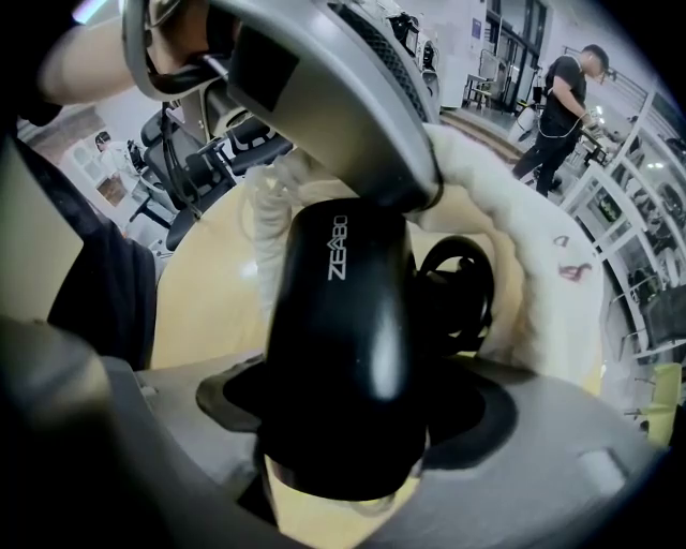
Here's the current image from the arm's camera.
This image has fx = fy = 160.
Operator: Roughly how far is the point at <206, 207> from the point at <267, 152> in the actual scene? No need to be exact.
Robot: 601 millimetres.
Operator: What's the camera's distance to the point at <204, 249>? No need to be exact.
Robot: 223 millimetres.
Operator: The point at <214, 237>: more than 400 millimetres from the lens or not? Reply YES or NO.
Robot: NO.
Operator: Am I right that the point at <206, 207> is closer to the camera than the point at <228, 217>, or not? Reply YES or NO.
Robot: NO.
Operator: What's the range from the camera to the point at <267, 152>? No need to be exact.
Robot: 993 millimetres.
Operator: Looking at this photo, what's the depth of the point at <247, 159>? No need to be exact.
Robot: 994 millimetres.
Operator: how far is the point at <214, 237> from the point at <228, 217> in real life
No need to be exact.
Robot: 42 millimetres.
